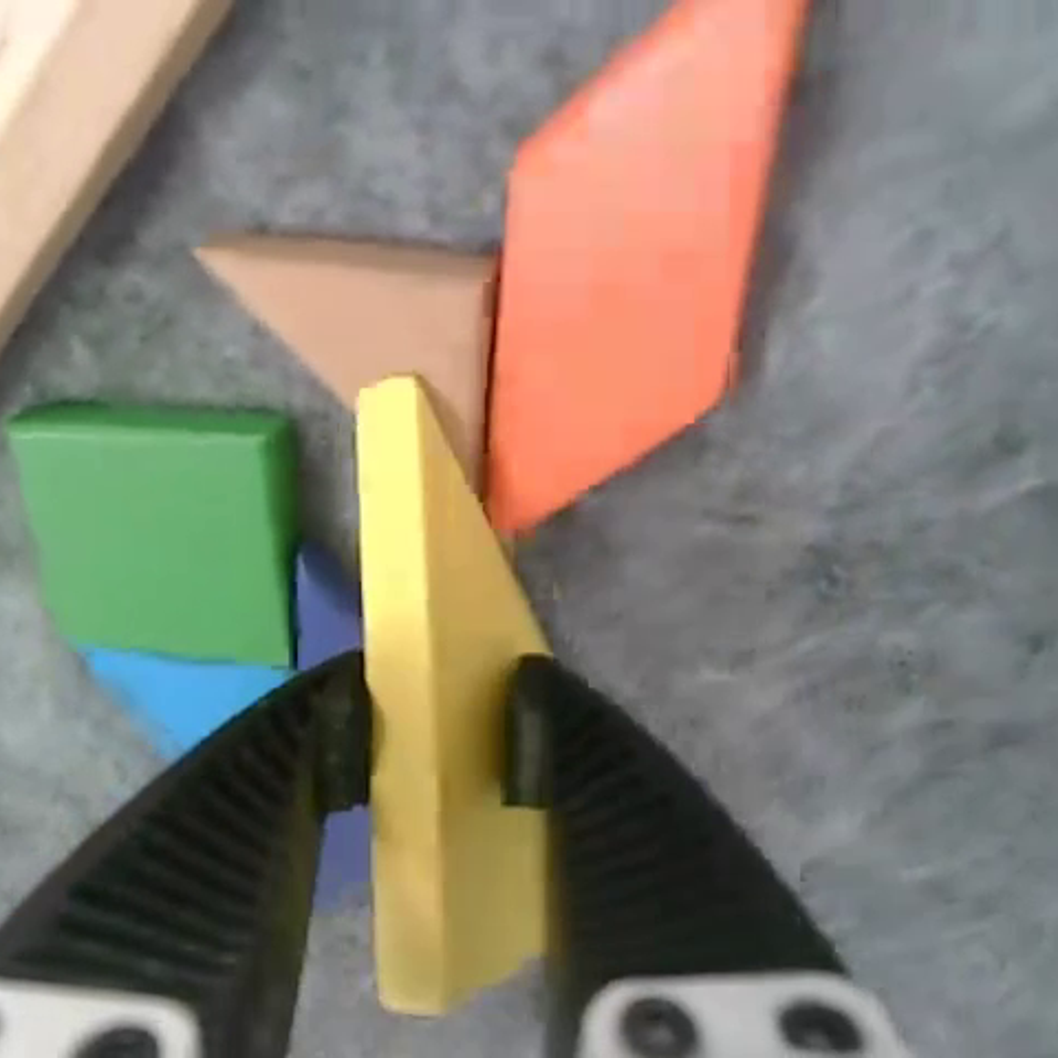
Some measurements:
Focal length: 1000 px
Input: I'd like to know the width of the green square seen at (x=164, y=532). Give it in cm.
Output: Approximately 3.8 cm.
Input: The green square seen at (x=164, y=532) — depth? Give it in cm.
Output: Approximately 14.0 cm.
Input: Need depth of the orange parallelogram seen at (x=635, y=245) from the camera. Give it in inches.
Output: Approximately 4.4 in.
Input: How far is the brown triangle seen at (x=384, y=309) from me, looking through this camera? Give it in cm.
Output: Approximately 12.1 cm.
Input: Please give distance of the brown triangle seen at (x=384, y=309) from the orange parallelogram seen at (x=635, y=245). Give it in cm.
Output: Approximately 3.0 cm.
